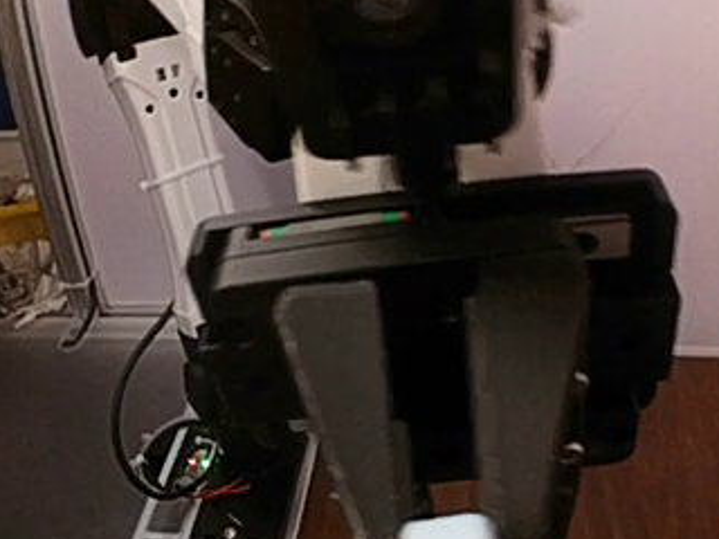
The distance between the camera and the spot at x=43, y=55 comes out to 67.9 cm.
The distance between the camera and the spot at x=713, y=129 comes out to 61.8 cm.
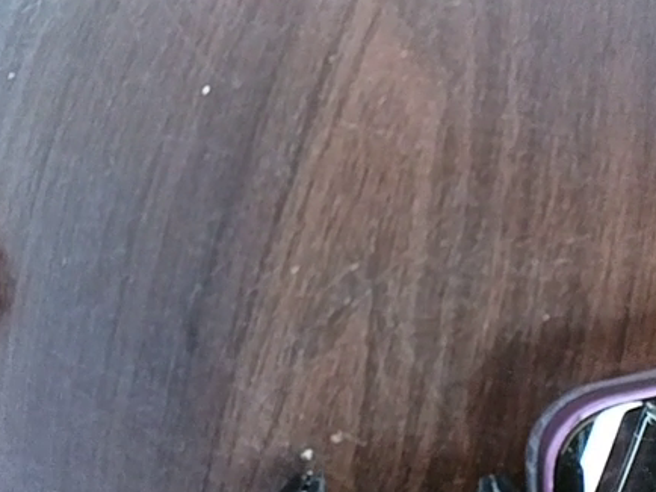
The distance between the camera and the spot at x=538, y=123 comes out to 10.0 cm.
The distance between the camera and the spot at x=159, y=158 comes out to 12.2 cm.
